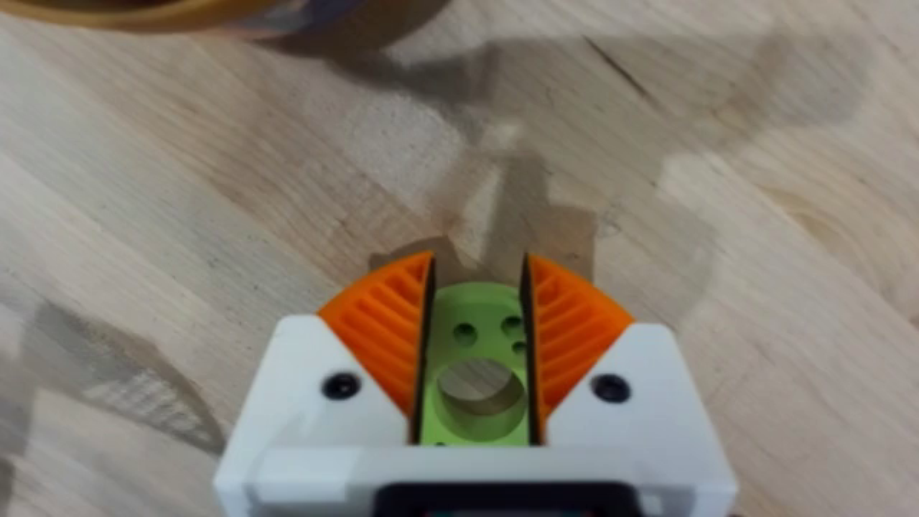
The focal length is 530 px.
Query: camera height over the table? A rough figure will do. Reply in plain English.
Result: The camera is 0.21 meters above the table.
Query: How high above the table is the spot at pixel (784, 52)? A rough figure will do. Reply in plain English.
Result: Relative to the table, the height of the spot at pixel (784, 52) is 0.00 meters.
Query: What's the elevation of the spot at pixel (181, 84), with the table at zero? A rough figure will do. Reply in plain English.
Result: Relative to the table, the height of the spot at pixel (181, 84) is 0.00 meters.
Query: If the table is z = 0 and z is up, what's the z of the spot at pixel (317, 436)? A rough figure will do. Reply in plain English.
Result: Measured up from the table, the spot at pixel (317, 436) is at 0.13 meters.
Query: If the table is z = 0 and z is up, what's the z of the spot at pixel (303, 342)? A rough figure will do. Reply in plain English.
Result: Relative to the table, the height of the spot at pixel (303, 342) is 0.10 meters.
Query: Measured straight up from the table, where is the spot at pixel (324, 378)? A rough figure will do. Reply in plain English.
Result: Relative to the table, the height of the spot at pixel (324, 378) is 0.11 meters.
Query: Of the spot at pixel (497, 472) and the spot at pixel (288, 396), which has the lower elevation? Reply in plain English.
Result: Of the spot at pixel (497, 472) and the spot at pixel (288, 396), the spot at pixel (288, 396) is lower.
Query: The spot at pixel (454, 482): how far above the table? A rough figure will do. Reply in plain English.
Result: The spot at pixel (454, 482) is 0.14 meters above the table.
